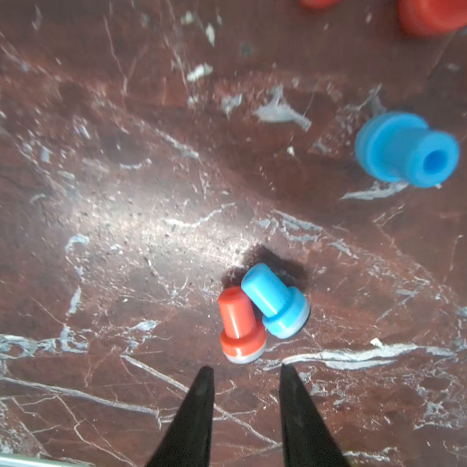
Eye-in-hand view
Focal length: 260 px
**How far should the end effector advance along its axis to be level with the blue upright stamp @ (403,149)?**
I'd say 3.4 centimetres.

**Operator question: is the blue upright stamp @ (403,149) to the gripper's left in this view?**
No.

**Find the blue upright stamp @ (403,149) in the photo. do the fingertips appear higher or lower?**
In the photo, the fingertips appear lower than the blue upright stamp @ (403,149).

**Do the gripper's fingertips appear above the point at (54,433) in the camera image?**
Yes.

